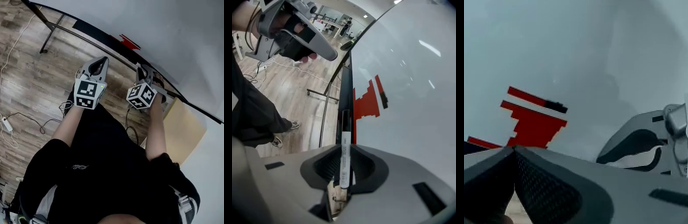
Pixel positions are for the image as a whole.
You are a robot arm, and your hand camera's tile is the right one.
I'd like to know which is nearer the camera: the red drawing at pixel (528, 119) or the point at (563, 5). the point at (563, 5)
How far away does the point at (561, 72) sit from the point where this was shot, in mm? 210 millimetres
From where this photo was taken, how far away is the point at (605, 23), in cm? 21.4 centimetres
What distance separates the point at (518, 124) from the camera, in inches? 8.4 inches
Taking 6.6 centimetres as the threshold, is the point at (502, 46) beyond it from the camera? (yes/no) yes
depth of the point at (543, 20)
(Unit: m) 0.169 metres
